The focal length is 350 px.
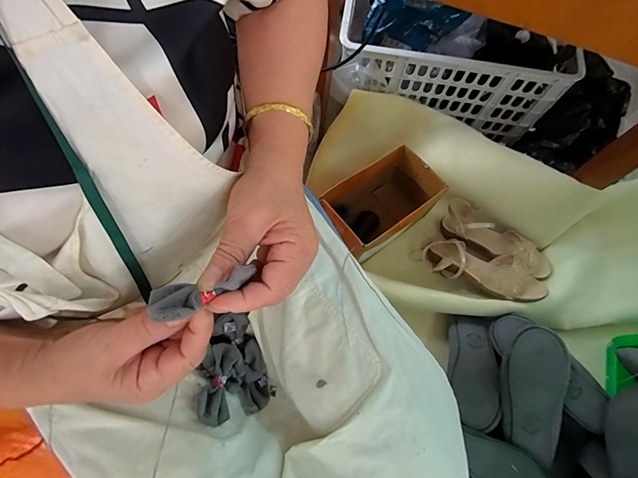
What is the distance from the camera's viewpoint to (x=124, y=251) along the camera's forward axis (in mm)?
244

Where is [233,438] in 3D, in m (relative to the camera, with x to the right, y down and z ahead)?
(-0.082, 0.191, 0.340)

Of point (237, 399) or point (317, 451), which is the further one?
point (237, 399)

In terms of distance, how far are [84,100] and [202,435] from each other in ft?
0.96

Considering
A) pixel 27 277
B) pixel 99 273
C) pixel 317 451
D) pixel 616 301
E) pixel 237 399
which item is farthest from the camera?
pixel 616 301

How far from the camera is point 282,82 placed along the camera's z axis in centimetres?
28.5

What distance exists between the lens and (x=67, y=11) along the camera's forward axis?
0.442 feet

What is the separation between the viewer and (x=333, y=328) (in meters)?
0.34

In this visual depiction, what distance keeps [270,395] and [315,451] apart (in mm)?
82

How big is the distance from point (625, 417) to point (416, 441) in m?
0.50

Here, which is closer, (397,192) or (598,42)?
(598,42)

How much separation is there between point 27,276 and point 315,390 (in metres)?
0.24

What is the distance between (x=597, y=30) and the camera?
428mm

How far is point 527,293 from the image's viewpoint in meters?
0.70

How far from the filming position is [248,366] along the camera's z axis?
0.38 m

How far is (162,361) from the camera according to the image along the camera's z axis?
24.2 centimetres

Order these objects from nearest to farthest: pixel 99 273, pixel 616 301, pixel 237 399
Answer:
pixel 99 273 < pixel 237 399 < pixel 616 301

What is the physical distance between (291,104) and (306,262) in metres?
0.13

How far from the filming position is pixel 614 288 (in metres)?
0.86

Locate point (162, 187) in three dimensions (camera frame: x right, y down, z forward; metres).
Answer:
(-0.097, -0.032, 0.221)

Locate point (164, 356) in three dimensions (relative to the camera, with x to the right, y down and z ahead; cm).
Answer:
(-10.6, 8.1, 24.3)

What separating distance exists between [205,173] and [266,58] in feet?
0.39

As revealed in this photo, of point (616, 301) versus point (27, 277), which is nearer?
point (27, 277)
